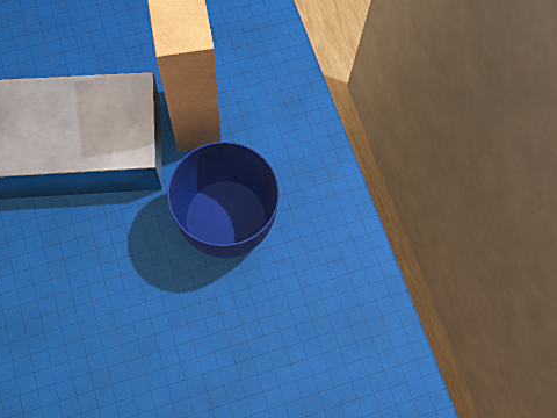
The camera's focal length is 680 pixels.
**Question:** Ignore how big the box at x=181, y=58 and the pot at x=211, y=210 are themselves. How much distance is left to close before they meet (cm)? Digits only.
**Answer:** 3.6

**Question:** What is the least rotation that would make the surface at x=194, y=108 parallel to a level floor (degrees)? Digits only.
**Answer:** 90

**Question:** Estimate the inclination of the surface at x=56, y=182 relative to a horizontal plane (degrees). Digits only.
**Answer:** 90

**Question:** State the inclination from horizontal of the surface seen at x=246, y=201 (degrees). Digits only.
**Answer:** 0

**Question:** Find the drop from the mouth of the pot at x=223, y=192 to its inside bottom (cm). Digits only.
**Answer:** 8.6

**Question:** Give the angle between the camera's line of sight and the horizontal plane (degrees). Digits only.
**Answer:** 70

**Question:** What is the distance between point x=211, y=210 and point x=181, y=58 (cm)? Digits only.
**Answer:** 21.7

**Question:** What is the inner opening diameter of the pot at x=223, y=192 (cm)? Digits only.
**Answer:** 11.4

